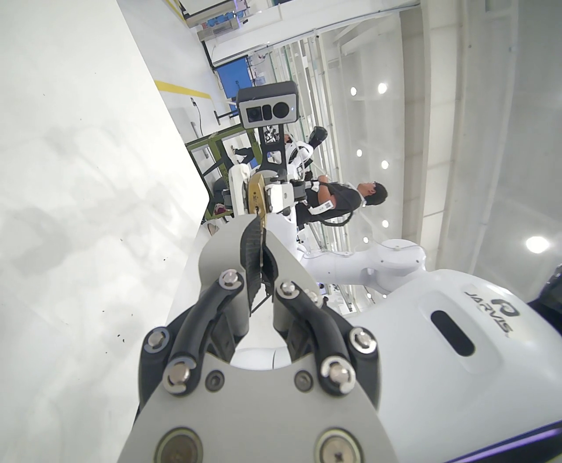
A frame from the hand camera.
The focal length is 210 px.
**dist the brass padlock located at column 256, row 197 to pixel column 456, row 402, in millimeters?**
325 millimeters

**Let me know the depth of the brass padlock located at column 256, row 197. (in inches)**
6.1 inches

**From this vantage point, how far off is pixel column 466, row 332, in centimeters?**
25.4 centimeters

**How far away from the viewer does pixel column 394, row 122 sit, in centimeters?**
369.8 centimeters

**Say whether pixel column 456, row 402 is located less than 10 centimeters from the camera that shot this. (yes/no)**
no

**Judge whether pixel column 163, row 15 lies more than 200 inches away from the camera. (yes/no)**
no

